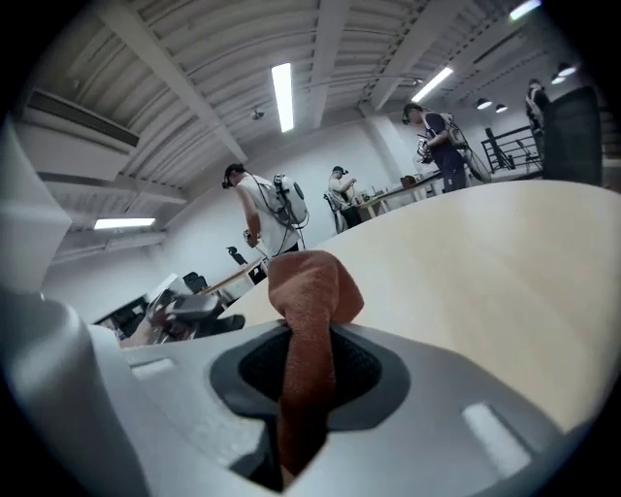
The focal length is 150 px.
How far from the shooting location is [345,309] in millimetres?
110

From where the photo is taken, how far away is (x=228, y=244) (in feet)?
10.525

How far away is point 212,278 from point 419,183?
4.493m

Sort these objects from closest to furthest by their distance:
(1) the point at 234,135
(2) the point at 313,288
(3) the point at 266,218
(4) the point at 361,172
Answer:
(2) the point at 313,288 < (3) the point at 266,218 < (1) the point at 234,135 < (4) the point at 361,172

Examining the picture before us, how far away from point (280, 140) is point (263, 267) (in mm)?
2809

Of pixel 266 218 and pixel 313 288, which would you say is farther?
pixel 266 218

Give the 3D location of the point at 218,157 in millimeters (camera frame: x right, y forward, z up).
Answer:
(-2055, 2597, 2022)

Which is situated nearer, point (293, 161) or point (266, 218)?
point (266, 218)

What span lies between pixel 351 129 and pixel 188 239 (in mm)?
4907

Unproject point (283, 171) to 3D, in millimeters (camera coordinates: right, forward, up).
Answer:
(-622, 2978, 1722)

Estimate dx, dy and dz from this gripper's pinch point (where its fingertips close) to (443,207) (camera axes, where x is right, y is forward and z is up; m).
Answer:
(0.415, 0.246, 0.183)

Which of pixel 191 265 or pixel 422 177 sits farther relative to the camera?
pixel 191 265

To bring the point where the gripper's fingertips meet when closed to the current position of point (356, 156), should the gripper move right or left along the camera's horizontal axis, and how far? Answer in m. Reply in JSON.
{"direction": "right", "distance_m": 1.056}

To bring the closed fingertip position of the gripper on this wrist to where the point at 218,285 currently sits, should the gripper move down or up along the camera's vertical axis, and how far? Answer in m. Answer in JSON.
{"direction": "down", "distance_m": 0.397}

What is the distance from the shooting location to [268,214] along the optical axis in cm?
117.6

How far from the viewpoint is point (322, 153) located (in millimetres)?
2972

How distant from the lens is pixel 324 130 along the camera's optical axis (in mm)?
2872

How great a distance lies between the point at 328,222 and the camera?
3.231m

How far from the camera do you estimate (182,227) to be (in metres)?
3.026

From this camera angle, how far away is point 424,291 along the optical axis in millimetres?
176

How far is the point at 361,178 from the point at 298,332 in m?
3.669

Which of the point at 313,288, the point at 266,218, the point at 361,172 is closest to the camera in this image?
the point at 313,288

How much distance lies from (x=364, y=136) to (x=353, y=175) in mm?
1134

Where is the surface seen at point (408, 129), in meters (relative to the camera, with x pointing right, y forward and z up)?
(2.717, 2.962, 3.360)

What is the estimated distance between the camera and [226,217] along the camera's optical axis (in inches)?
122.15

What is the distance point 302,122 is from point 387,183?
2.503m

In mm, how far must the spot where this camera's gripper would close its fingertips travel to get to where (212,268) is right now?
4061
